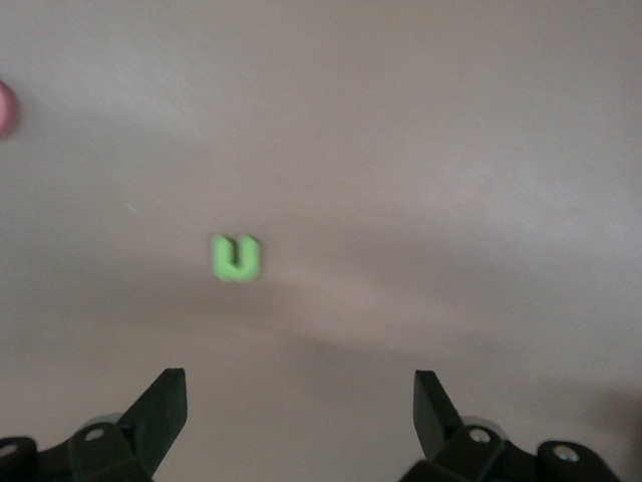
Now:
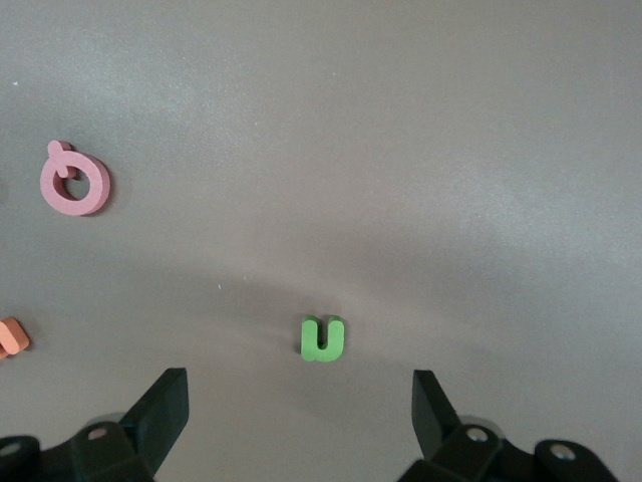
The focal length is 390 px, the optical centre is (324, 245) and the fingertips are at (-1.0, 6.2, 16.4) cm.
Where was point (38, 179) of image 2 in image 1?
out of view
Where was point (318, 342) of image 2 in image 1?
[232, 261]
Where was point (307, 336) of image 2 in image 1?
[221, 255]
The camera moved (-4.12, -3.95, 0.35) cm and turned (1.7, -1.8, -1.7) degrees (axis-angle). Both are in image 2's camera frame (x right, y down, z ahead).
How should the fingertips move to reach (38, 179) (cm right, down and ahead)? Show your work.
Match in image 1: out of view, so can't triangulate
Depth by eye: about 20.5 cm
Right of the camera: about -15.2 cm
Down from the camera: about -3.5 cm
From the fingertips = (right, down, depth) - fingertips = (-15.2, -3.5, 20.5) - (-1.0, 6.2, 16.4) = (-14.2, -9.7, 4.1) cm
Would closing now pinch that exact spot? no
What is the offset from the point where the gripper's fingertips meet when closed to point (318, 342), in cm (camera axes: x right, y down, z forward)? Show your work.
Match in image 1: (232, 261)
Lens distortion: small
With the camera's turn undone = (232, 261) rotated by (-1.7, 1.8, 1.7) degrees = (244, 270)
Shift in x = 244 - 318 = -74 px
Pixels from centre = 244 - 324 = -80 px
Depth = (focal length * move right - pixels from centre * move ahead) / shift = (390 * (-4.12) - (-80) * 0.35) / (-74) = (-1606.8 - (-28)) / (-74) = -1578.8 / (-74) = 21.3 cm
Right of the camera = (x - centre x) * depth / focal length = (318 - 324) * 21.3 / 390 = -0.3 cm
Down from the camera = (y - centre y) * depth / focal length = (342 - 245) * 21.3 / 390 = 5.3 cm
From the fingertips = (right, down, depth) - fingertips = (-0.3, 5.3, 21.3) - (-1.0, 6.2, 16.4) = (0.7, -0.9, 4.9) cm
Would closing now pinch that exact spot? no
